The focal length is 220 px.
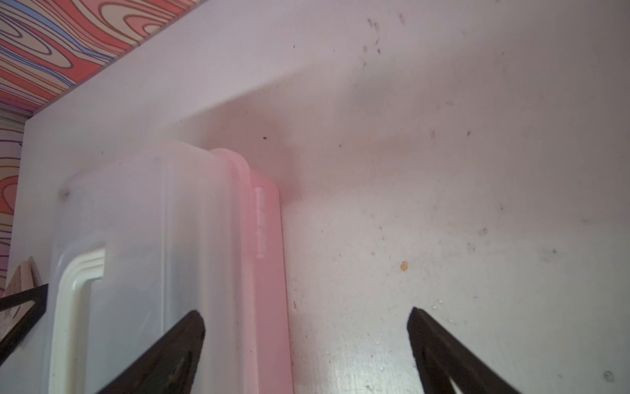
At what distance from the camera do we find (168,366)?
0.232 feet

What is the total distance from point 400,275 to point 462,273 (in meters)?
0.046

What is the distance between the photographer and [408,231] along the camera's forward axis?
0.191 meters

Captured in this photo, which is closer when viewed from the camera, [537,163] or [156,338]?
[156,338]

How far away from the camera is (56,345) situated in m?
0.156

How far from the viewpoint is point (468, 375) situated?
0.202 ft

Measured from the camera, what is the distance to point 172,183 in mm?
138

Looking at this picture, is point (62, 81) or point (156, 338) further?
point (62, 81)

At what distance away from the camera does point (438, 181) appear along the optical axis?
188 millimetres

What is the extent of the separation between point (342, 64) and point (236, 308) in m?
0.239

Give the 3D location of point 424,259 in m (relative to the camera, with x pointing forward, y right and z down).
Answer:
(0.184, 0.103, 0.049)

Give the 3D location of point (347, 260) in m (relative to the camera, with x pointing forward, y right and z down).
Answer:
(0.207, 0.043, 0.057)

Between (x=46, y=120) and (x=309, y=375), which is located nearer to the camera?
(x=309, y=375)

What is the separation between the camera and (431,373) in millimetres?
80

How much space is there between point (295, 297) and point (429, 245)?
133mm

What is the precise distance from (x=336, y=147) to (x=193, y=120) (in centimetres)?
21.7

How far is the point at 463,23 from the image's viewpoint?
7.71 inches

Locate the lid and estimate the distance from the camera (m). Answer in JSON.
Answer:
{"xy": [153, 222], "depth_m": 0.138}
